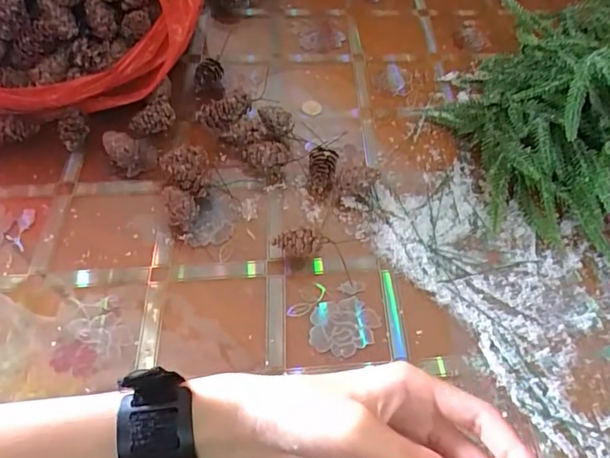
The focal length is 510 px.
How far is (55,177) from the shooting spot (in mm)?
402

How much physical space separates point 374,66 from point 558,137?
188mm

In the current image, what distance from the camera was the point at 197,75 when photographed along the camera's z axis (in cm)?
45.5

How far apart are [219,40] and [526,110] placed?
0.300 meters

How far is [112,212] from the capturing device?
0.388 m

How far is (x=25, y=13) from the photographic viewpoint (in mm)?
370

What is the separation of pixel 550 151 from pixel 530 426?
0.217 meters

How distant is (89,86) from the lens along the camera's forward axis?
0.395m

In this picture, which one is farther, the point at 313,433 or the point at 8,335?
the point at 8,335

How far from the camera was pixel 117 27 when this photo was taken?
39.7 centimetres

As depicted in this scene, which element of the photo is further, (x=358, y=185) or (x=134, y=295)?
(x=358, y=185)

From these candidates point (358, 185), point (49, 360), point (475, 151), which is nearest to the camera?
point (49, 360)

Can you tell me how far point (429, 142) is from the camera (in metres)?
0.453

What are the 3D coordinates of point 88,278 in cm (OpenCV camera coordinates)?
(-15.1, 3.5, 35.6)

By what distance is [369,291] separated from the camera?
368 mm

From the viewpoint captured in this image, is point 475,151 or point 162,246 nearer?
point 162,246

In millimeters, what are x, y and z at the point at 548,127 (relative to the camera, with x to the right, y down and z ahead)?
(201, -84, 422)

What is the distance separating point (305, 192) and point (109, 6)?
0.687ft

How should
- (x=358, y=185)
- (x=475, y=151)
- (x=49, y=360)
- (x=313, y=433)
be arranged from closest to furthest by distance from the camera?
(x=313, y=433) < (x=49, y=360) < (x=358, y=185) < (x=475, y=151)

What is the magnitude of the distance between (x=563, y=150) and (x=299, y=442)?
33.9 cm

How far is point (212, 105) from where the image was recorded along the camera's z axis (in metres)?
0.421

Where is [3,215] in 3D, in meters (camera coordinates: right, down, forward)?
(-0.225, -0.010, 0.380)

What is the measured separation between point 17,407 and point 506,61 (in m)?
0.461
